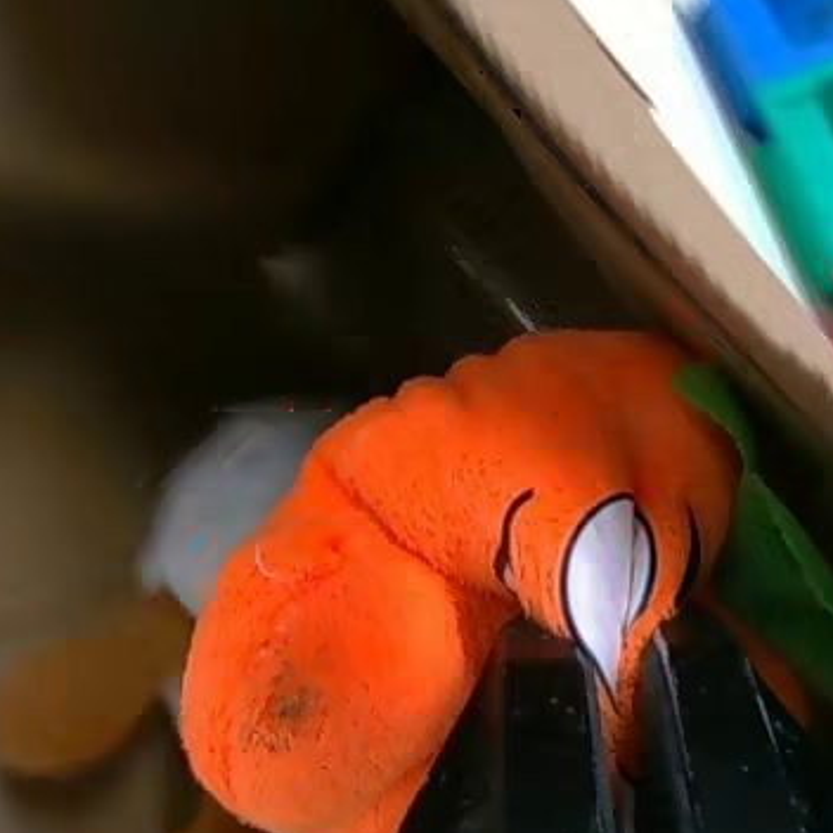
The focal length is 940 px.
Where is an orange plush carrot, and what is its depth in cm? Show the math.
Position in the image: (545, 483)
Edges: (184, 731), (736, 460)
Size in pixels = √((736 - 184)² + (731 - 460)²) = 615 px
True size ≈ 6.4 cm
Distance from the camera = focal length · true size / size in pixels = 940 · 6.4 / 615 = 9.8 cm
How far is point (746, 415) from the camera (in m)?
0.097
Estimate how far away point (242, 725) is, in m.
0.093
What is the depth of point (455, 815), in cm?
6.6
